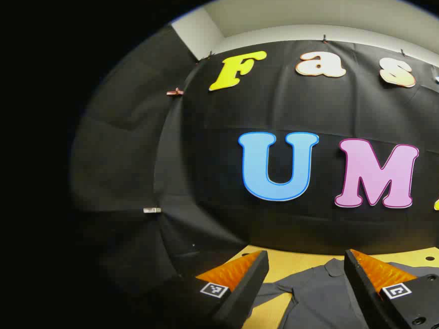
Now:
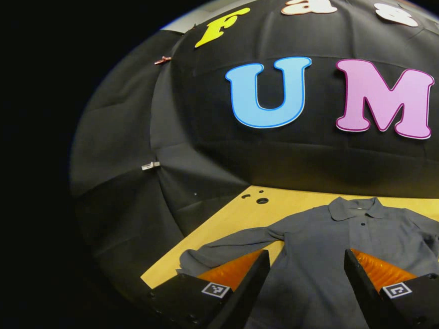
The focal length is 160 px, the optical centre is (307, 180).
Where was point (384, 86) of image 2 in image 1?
[377, 165]
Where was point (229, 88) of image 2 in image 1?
[241, 154]
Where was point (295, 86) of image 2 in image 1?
[302, 163]
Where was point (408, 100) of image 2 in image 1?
[395, 176]
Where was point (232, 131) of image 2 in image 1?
[237, 196]
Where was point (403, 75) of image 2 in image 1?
[393, 152]
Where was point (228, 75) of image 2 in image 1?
[241, 140]
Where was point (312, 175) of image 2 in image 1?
[309, 240]
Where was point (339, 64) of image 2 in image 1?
[342, 144]
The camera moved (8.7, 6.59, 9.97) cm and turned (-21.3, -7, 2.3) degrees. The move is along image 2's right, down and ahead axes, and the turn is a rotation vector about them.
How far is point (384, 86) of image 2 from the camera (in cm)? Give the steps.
In image 1: (377, 165)
Lens distortion: too large to triangulate
Depth: about 40.2 cm
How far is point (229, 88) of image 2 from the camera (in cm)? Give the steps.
In image 1: (241, 154)
Lens distortion: too large to triangulate
Depth: about 48.5 cm
